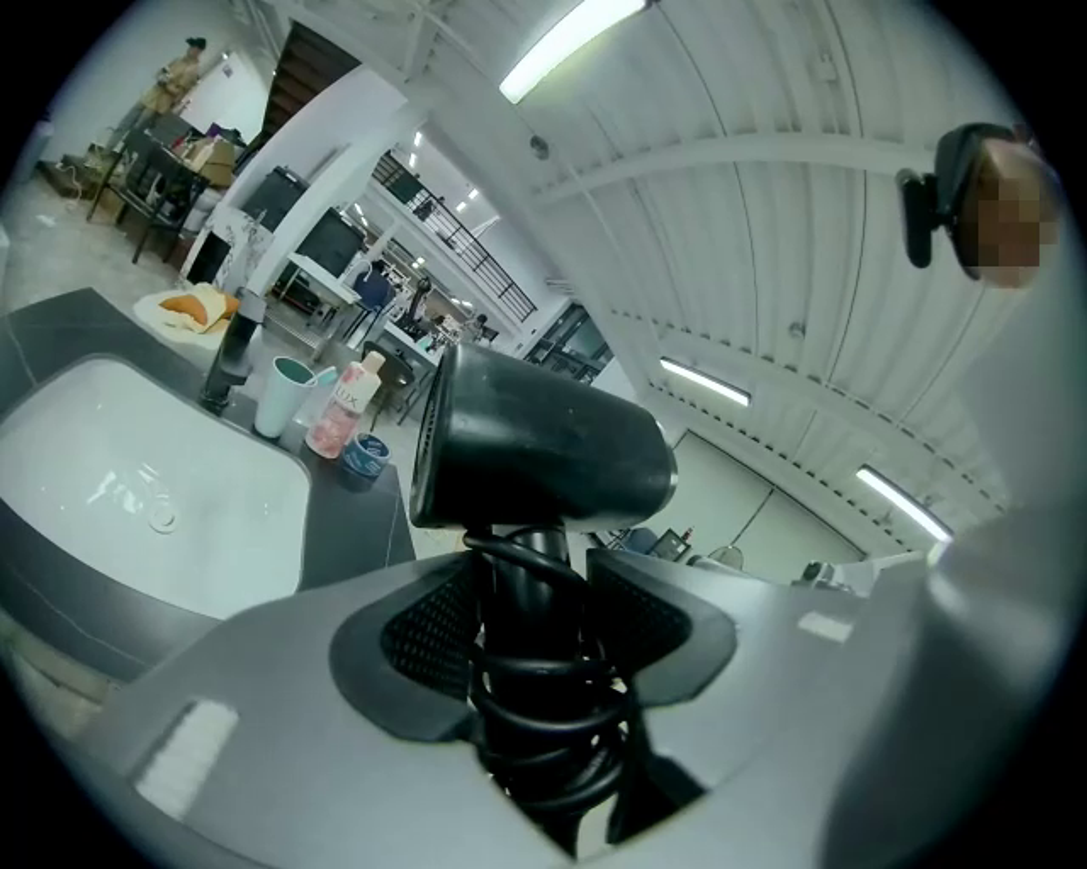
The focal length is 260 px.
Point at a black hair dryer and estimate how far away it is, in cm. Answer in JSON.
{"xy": [546, 447], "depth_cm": 9.8}
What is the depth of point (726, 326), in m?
2.047
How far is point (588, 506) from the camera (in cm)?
10.7
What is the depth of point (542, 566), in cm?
9.5
